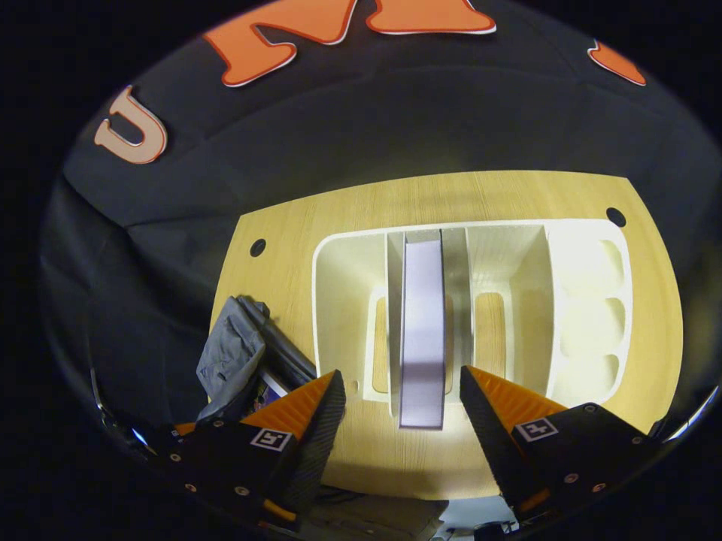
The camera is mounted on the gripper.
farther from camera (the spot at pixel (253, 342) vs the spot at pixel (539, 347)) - The spot at pixel (253, 342).
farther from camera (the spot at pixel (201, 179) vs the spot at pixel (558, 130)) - The spot at pixel (201, 179).
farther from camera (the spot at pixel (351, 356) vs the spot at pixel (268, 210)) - The spot at pixel (268, 210).
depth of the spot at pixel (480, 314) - 31.7 cm.
